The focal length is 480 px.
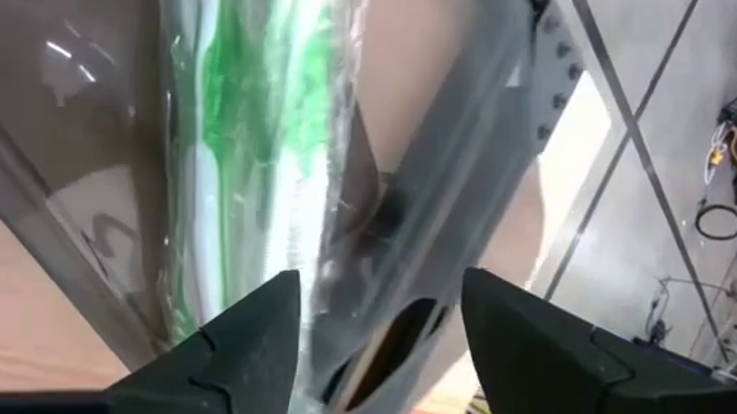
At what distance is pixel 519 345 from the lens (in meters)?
0.082

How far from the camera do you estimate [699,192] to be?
3.533 meters

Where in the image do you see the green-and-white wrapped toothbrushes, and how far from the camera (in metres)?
[240,114], 0.133 metres

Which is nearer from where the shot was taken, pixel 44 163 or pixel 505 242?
pixel 44 163

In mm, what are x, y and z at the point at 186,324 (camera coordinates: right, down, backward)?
(-62, 40, -160)

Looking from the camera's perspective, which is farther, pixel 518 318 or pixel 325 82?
pixel 325 82

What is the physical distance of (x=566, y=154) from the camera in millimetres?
351

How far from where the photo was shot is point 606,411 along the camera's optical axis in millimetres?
61

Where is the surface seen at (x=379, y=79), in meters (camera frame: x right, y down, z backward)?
(0.005, -0.057, -0.215)

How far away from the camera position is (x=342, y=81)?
0.488 ft

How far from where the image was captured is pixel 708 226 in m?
3.748

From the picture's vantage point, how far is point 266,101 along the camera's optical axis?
13.3cm

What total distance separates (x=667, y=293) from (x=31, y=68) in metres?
4.222

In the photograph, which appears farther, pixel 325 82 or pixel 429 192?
pixel 429 192

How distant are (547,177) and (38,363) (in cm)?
31.1

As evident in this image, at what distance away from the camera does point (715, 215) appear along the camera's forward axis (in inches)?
148.38

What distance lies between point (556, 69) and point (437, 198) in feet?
0.342

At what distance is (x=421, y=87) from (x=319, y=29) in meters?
0.106
